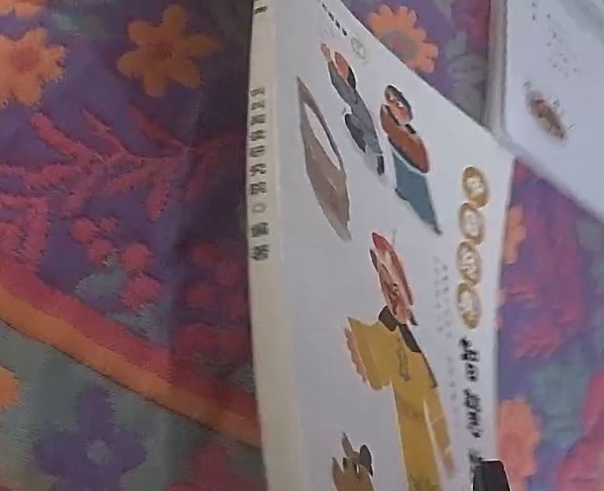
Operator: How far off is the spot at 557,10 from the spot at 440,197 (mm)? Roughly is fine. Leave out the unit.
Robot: 220
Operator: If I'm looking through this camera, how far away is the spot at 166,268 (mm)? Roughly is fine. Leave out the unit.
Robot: 158
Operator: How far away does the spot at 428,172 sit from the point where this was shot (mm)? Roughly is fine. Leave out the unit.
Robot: 226
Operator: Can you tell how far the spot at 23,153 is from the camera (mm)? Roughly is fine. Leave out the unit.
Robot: 138
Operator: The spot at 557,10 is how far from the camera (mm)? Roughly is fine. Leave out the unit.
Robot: 335
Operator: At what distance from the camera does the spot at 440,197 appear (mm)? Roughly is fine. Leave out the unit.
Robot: 229
